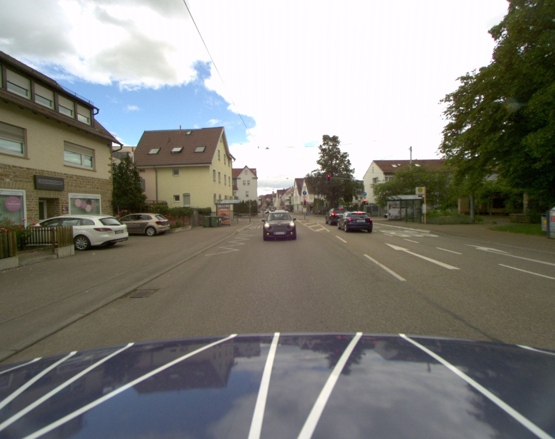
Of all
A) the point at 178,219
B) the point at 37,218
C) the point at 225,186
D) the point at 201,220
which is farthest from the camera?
the point at 225,186

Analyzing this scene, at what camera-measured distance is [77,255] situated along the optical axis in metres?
9.84

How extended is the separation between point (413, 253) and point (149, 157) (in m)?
29.4

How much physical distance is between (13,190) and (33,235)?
417 centimetres

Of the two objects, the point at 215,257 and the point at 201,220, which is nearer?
the point at 215,257

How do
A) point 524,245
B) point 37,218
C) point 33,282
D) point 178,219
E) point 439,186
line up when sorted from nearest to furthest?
point 33,282
point 524,245
point 37,218
point 178,219
point 439,186

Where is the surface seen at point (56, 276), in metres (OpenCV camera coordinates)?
(-6.07, 1.56, 6.72)

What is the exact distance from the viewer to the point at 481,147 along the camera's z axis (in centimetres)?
1741

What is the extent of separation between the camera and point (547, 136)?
1091 centimetres

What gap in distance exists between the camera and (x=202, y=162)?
2744 cm

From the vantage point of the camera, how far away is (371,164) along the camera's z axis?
5934cm

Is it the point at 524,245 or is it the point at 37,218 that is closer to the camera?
the point at 524,245

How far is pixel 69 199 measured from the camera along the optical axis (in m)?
14.5

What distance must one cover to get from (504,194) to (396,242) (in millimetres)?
27942

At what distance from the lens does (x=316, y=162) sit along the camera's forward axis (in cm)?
5248

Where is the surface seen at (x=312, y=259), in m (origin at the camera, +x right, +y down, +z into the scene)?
(1.23, 1.40, 8.65)

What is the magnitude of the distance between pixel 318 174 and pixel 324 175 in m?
3.74

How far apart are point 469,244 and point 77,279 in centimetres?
1575

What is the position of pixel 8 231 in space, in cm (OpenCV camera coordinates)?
(-934, 40, 847)

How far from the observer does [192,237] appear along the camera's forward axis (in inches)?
620

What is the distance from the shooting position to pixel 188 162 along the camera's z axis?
27.4 meters

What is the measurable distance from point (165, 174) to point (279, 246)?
21878 millimetres

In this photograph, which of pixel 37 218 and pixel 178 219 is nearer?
pixel 37 218
